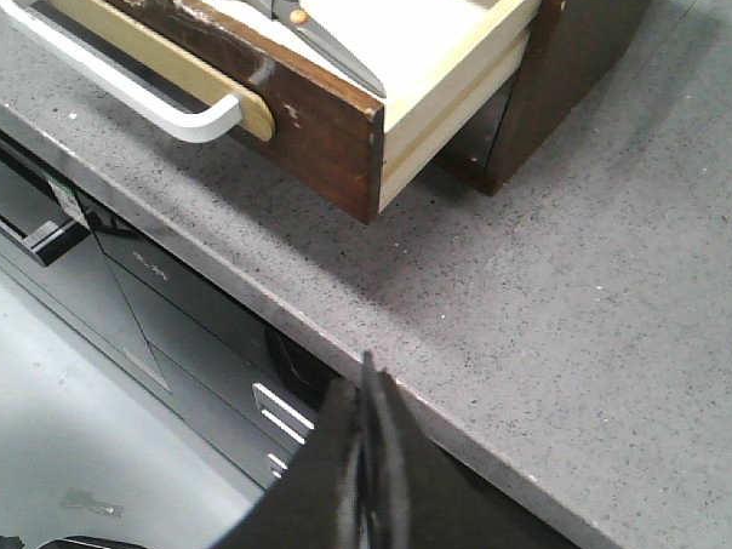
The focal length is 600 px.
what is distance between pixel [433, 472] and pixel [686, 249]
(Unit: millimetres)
Roughly 431 mm in a straight line.
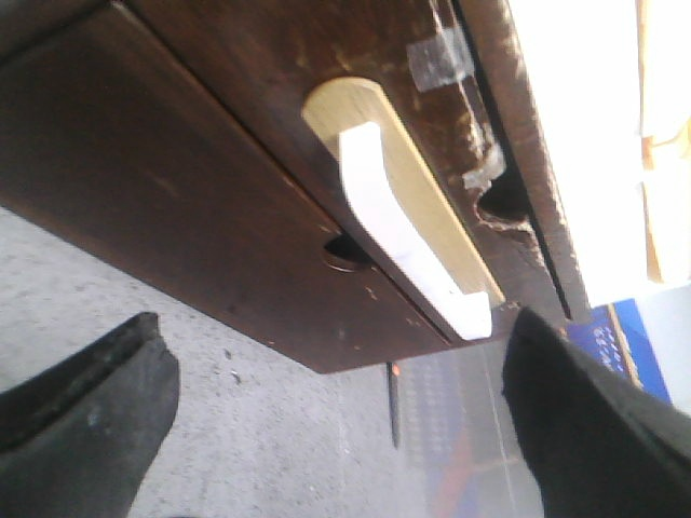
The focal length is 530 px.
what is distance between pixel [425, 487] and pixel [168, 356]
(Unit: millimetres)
Roughly 554 mm in a straight line.
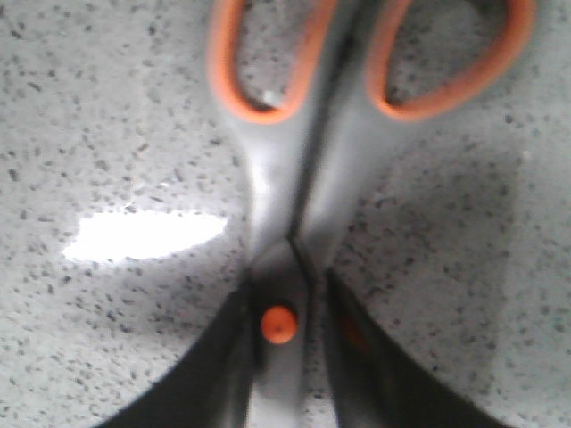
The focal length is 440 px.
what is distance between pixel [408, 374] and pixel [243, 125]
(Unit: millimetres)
Roughly 71 mm in a straight line.
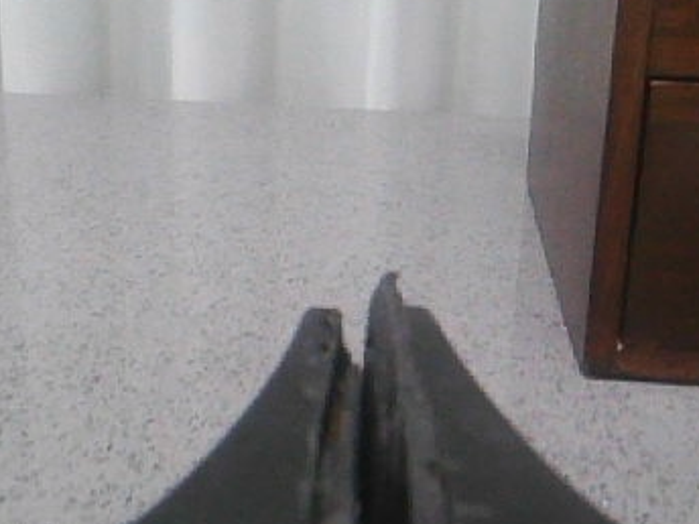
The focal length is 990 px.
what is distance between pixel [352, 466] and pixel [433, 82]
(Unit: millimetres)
Roughly 722 mm in a straight line.
